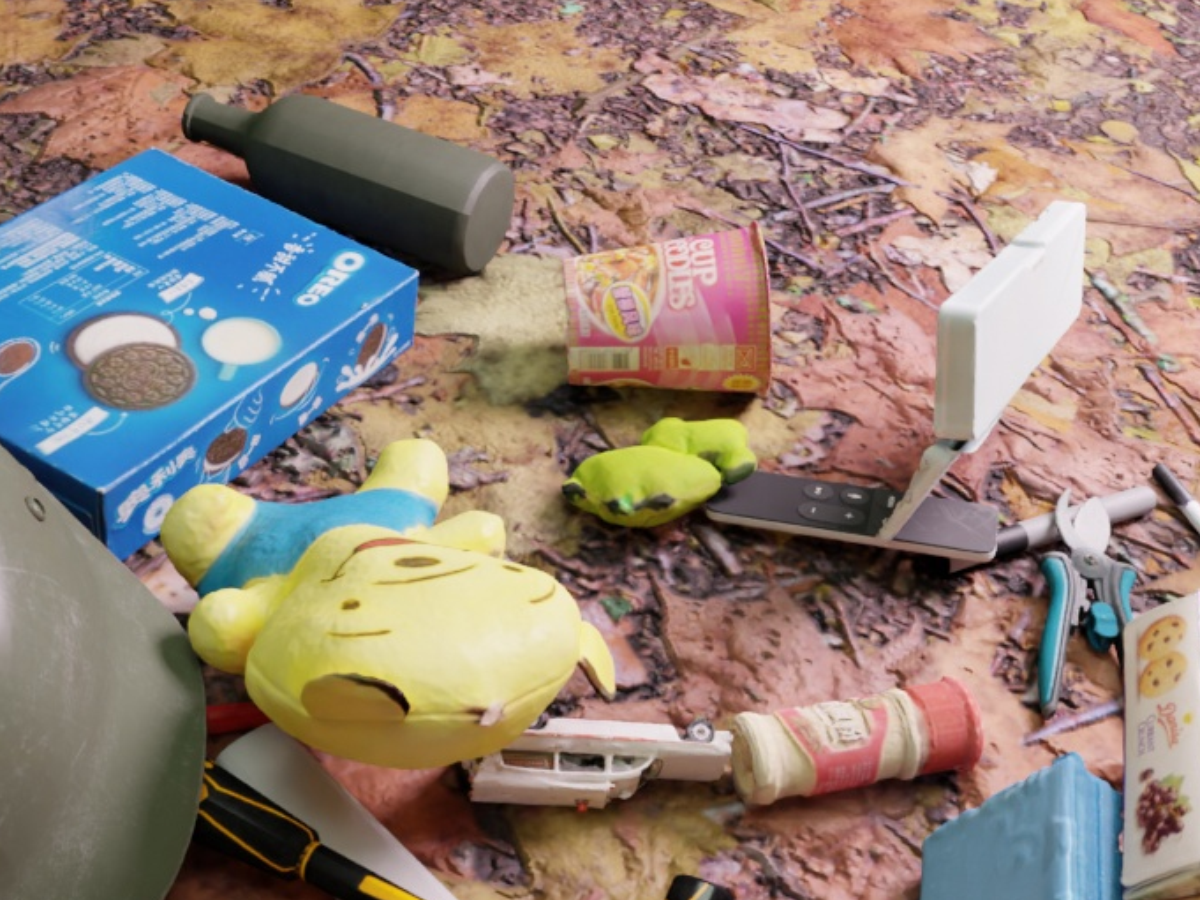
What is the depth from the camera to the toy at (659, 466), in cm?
82.4
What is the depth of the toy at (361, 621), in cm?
66.5
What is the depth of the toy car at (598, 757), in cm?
67.9
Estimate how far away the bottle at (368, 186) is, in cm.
97.2
